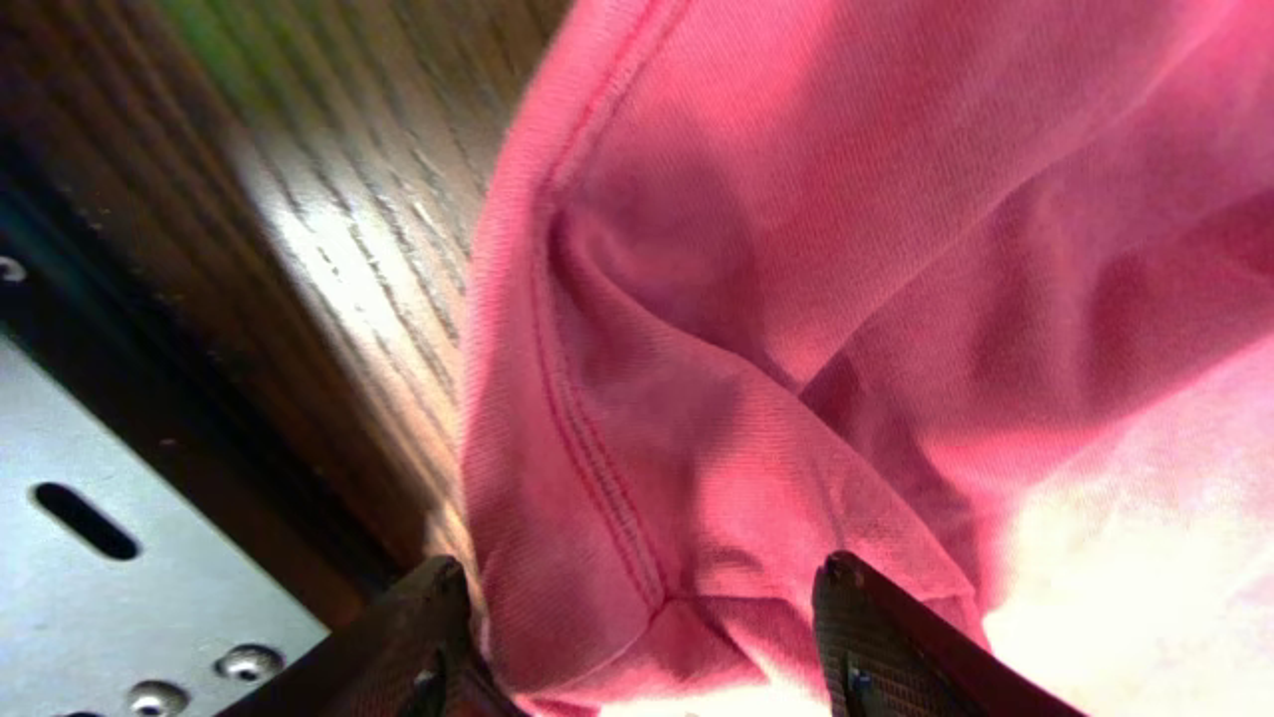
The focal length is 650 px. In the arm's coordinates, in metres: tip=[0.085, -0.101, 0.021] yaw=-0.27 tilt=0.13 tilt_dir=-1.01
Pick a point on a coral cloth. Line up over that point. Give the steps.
Coral cloth: pixel (872, 281)
Where the gripper would land: (627, 516)
Offset right in the image ≈ 0.041 m
Offset up in the image ≈ 0.034 m
Image right, in the arm's axes = (cos(yaw), sin(yaw)) = (cos(-0.27), sin(-0.27)) = (0.964, -0.267)
Image up, in the arm's axes = (-sin(yaw), cos(yaw)) = (0.267, 0.964)
Move = offset right × image right + offset up × image up = 0.041 × (0.964, -0.267) + 0.034 × (0.267, 0.964) = (0.049, 0.022) m
Goal = tip + move = (0.085, -0.101) + (0.049, 0.022) = (0.134, -0.079) m
Distance to move = √(0.049² + 0.022²) = 0.054 m
Lined up before the move (within 0.02 m)? 0.054 ≥ 0.02, so no
